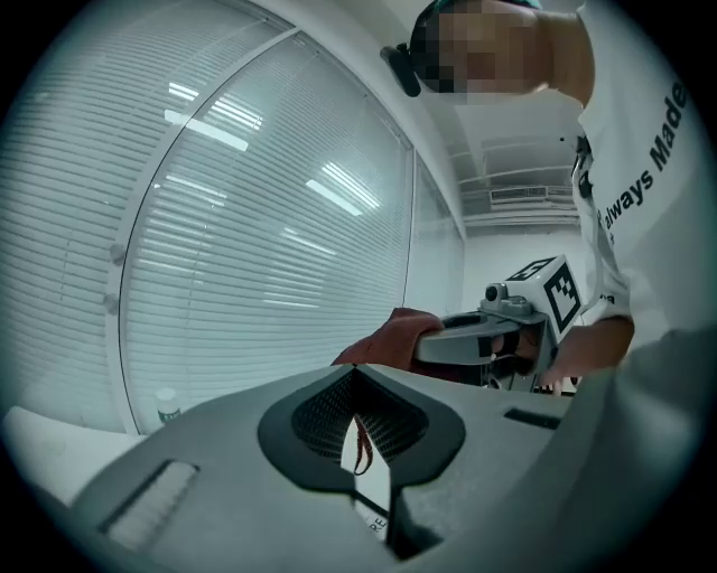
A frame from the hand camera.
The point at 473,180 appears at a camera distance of 179 cm.
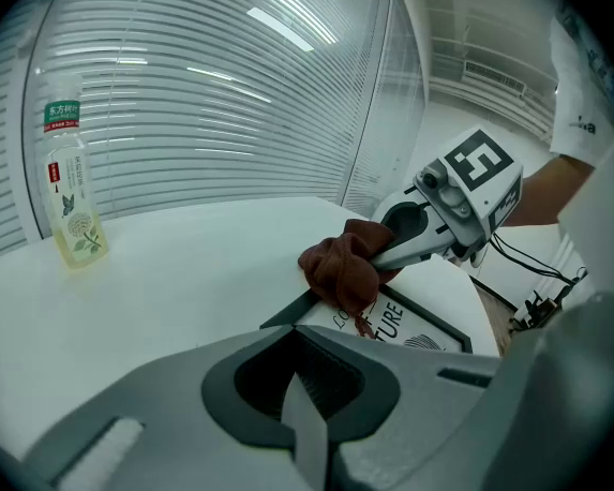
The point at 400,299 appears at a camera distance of 19 cm.
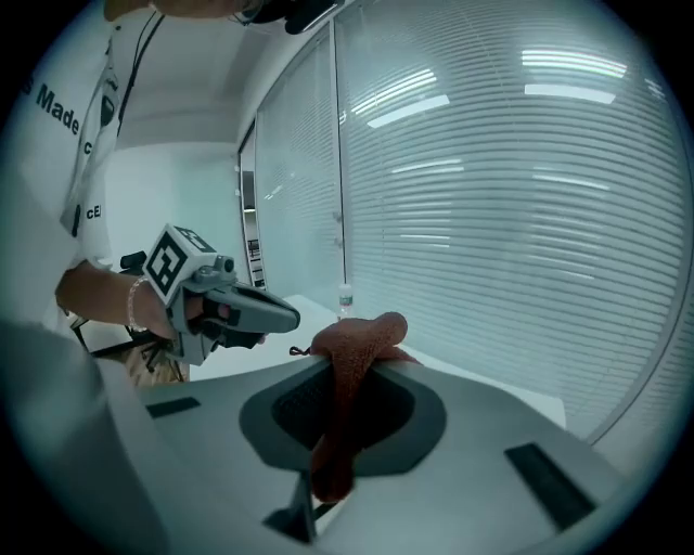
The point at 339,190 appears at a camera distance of 52 cm.
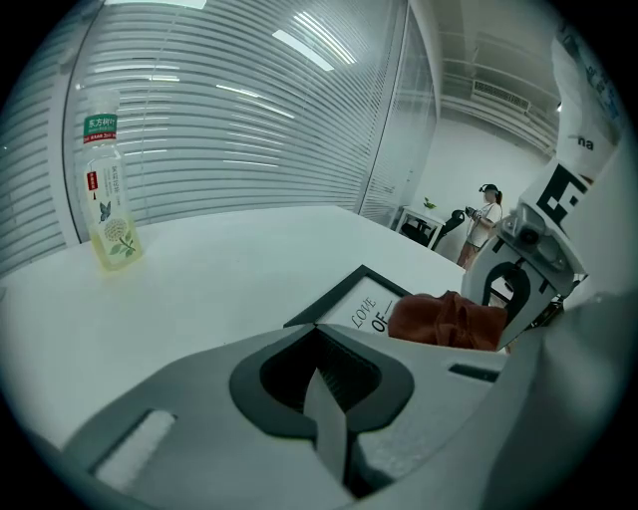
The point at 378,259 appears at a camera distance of 27 cm.
